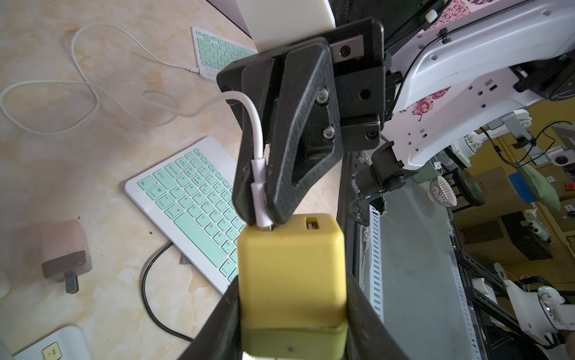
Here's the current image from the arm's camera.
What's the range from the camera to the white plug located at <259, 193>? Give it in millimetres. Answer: Roughly 75 millimetres
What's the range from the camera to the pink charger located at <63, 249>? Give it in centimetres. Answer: Roughly 18.3 centimetres
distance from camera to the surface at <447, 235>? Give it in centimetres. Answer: Roughly 72.3 centimetres
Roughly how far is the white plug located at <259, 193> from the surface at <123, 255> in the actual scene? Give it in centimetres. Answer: Roughly 25.6 centimetres
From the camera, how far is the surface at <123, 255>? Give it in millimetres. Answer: Roughly 235 millimetres
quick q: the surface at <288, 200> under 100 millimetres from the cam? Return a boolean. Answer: True
